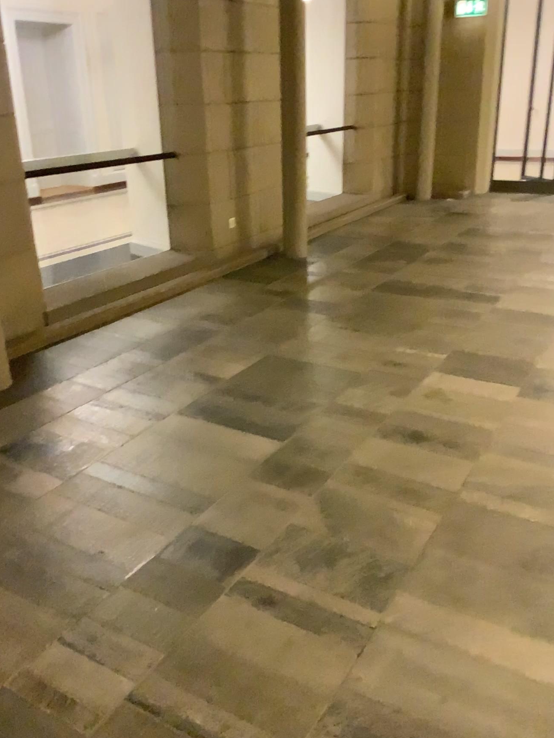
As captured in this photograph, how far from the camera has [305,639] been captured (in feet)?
6.27

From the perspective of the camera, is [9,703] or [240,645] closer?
[9,703]

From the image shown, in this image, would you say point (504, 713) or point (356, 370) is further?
point (356, 370)

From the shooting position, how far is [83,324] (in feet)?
14.3

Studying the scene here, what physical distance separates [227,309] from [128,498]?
7.61 feet

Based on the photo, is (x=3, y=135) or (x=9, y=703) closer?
(x=9, y=703)

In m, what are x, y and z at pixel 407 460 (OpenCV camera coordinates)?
(0.54, 0.37, 2.81)

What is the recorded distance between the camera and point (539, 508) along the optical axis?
97.3 inches

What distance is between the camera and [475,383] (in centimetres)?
348

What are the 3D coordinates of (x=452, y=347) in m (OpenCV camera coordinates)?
(1.01, -0.12, 3.93)

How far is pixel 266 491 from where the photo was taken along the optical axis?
262 cm

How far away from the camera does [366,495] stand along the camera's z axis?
2.58m

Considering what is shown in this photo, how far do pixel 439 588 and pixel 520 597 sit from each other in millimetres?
231

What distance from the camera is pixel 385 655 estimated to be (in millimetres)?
1851

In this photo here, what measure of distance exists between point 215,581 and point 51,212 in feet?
11.1

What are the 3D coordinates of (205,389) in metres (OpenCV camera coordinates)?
(-0.37, 0.10, 3.48)

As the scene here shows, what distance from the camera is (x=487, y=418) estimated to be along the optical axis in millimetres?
3127

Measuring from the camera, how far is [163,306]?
4.77 meters

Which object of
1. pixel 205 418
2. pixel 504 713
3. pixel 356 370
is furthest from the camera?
pixel 356 370

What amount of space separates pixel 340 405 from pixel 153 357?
3.93 feet

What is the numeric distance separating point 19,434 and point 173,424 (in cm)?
69

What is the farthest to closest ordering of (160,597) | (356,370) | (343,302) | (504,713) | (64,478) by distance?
(343,302) > (356,370) > (64,478) > (160,597) > (504,713)

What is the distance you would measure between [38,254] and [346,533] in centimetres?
327
